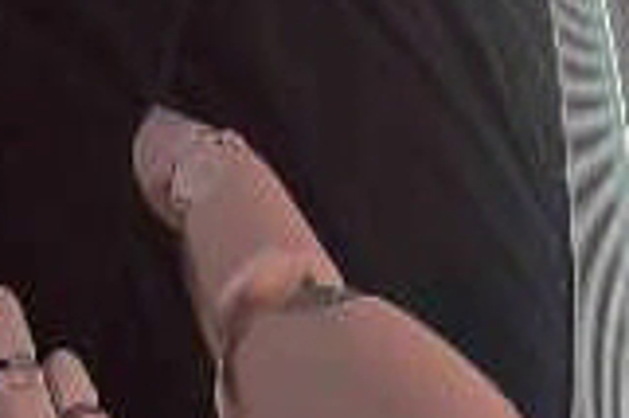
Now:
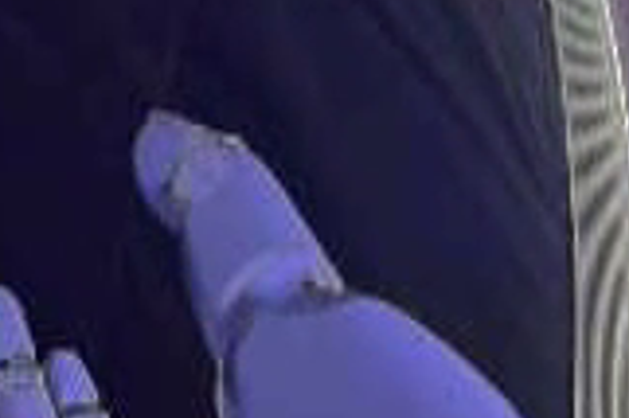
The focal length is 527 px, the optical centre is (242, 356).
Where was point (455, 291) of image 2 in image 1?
[452, 294]
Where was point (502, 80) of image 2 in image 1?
[500, 83]
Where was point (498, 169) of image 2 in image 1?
[496, 173]
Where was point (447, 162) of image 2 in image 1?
[445, 165]
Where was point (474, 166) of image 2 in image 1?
[472, 169]
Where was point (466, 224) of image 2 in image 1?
[464, 227]
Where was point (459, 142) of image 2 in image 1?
[457, 145]
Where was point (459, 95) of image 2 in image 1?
[457, 98]
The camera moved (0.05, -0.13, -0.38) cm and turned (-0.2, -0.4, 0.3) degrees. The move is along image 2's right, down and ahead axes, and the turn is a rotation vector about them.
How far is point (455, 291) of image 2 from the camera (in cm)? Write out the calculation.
Match in image 1: (452, 294)
Lens distortion: too large to triangulate
Depth ≈ 106.2 cm
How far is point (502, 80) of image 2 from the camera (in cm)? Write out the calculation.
Match in image 1: (500, 83)
Lens distortion: too large to triangulate
Depth ≈ 130.1 cm
